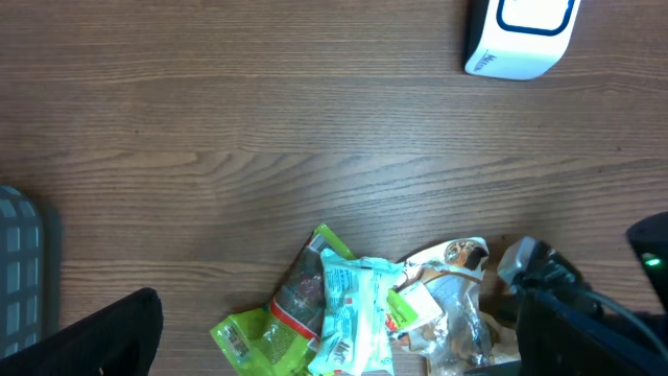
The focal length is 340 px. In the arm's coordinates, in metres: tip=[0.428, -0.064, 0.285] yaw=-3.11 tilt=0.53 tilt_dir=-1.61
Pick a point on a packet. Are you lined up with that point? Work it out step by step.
Packet: at (356, 351)
Spot straight below the gripper: (323, 237)
Offset right in the image ≈ 0.032 m
Offset up in the image ≈ -0.102 m
Image right, in the arm's axes = (cos(yaw), sin(yaw)) = (cos(-3.11), sin(-3.11)) = (-1.000, -0.032)
Image up, in the arm's axes = (-sin(yaw), cos(yaw)) = (0.032, -1.000)
Move = offset right · image right + offset up · image up = 0.032 · (-1.000, -0.032) + (-0.102) · (0.032, -1.000) = (-0.035, 0.101) m
Goal = tip + move = (0.428, -0.064) + (-0.035, 0.101) = (0.393, 0.037) m
Distance to move = √((-0.035)² + 0.101²) = 0.107 m
Lined up (within 0.02 m)? 0.107 ≥ 0.02, so no
